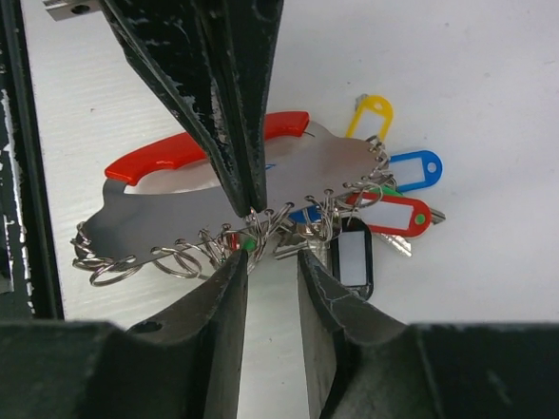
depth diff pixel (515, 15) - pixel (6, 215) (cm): 4.2
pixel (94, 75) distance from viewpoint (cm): 22.9
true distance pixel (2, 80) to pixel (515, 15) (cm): 33.3
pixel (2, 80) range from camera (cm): 22.5
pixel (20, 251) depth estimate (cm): 20.3
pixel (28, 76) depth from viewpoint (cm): 22.8
